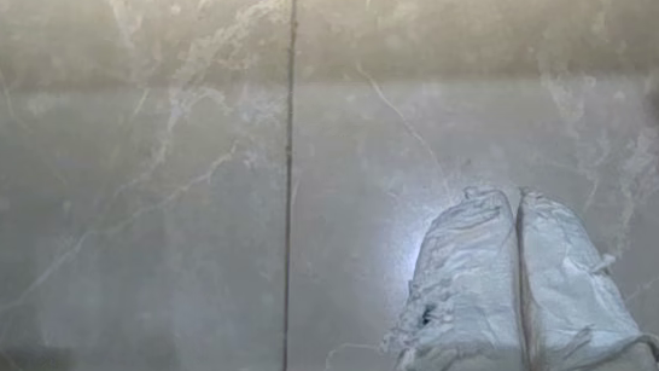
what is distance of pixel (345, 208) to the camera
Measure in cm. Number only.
75

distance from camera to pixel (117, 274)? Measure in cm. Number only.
77

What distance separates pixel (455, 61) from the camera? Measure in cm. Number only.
76

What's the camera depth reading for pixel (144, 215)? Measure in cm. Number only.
78

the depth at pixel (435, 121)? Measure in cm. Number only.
75

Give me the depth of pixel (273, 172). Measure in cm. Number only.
77

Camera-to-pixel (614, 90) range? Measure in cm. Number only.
73

